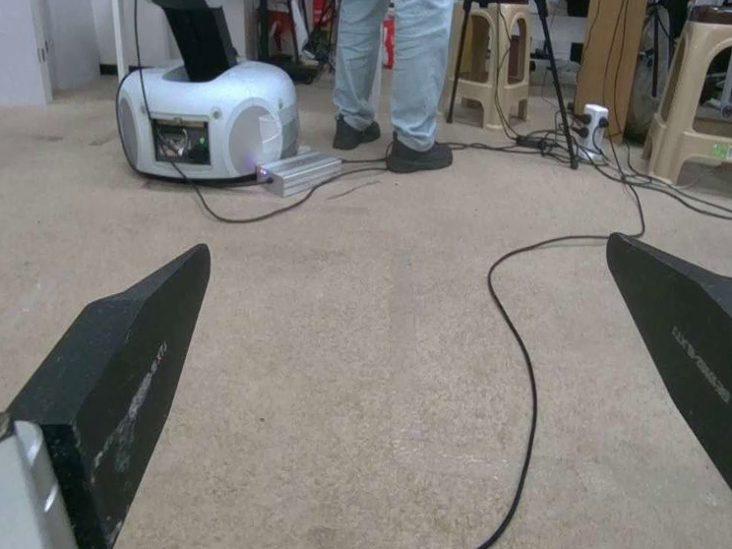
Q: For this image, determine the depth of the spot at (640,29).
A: 197.8 centimeters
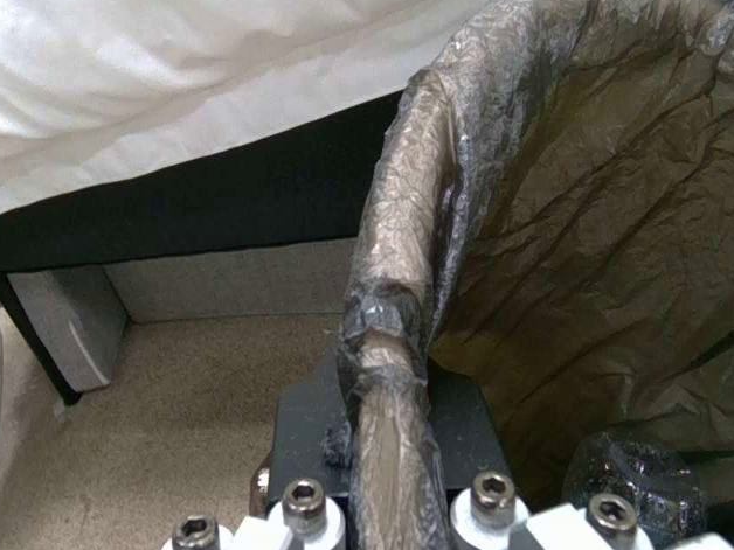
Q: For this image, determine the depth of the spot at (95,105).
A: 40.3 centimeters
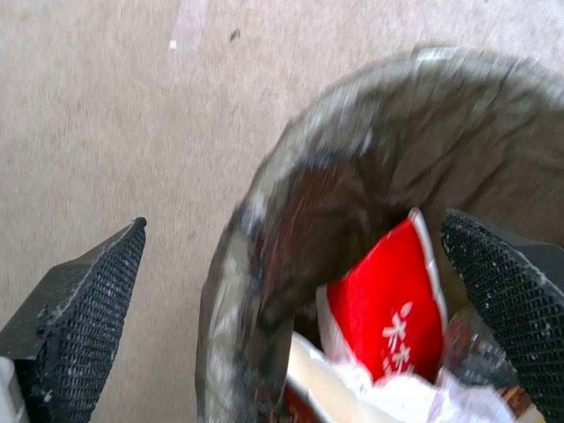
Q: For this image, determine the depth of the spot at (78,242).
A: 45.1 centimeters
